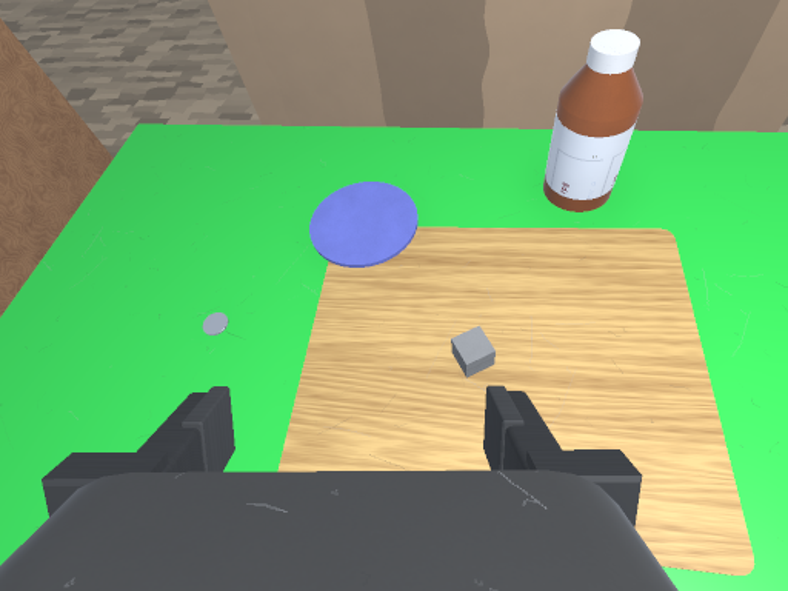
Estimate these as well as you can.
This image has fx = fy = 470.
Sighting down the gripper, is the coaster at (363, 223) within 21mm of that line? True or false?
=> false
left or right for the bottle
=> right
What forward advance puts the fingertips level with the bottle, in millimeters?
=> 208mm
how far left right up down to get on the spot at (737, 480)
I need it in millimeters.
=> right by 215mm, down by 98mm
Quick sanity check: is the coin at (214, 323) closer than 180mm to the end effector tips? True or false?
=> false
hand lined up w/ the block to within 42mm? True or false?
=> false
